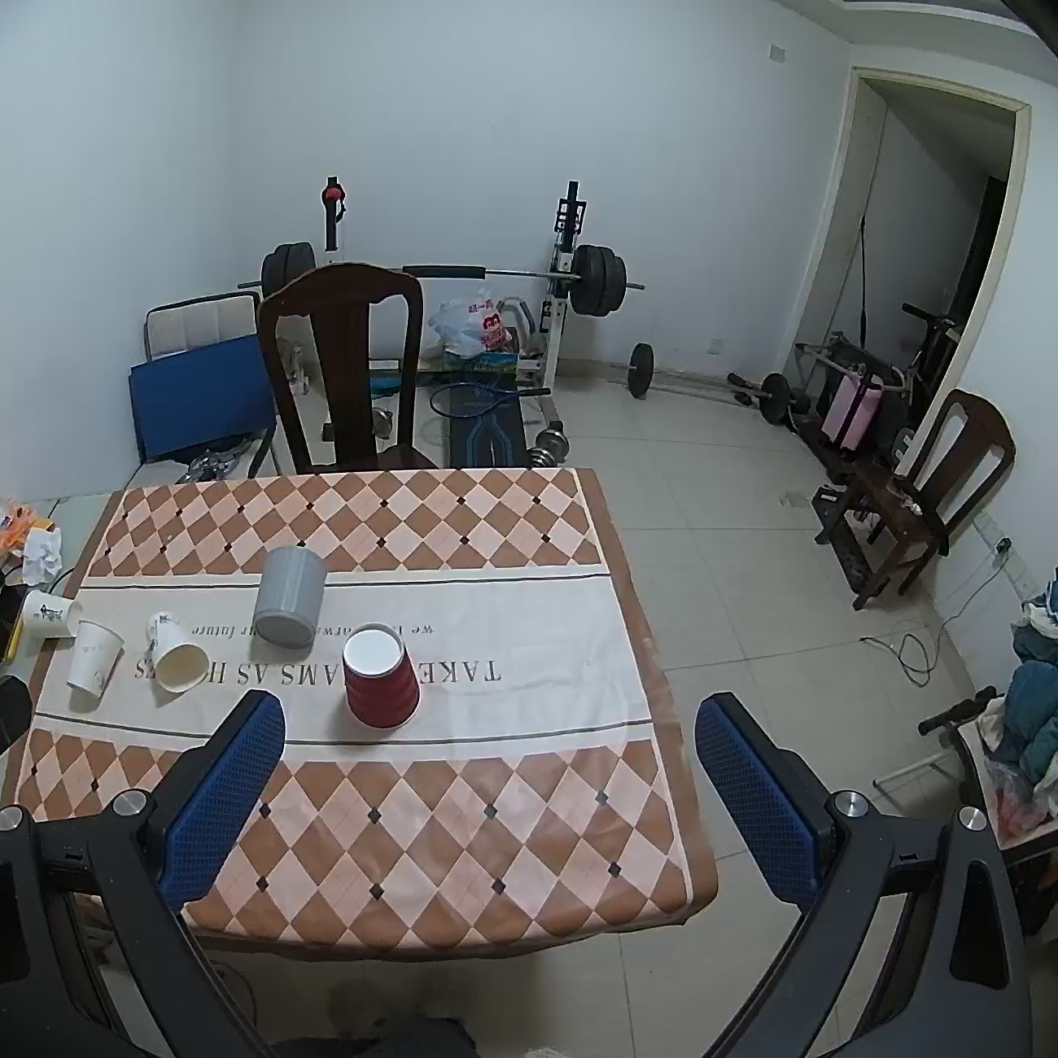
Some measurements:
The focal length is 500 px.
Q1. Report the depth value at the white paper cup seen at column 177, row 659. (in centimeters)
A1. Roughly 50.3 centimeters.

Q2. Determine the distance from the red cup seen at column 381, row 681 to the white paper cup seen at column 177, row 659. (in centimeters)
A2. About 27.0 centimeters, straight-line.

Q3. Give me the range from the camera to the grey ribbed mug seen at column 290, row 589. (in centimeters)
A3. It's roughly 54.6 centimeters from the lens.

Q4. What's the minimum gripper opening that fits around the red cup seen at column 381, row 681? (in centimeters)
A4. Around 7.1 centimeters across.

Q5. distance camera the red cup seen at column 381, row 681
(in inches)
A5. Close to 18.1 inches.

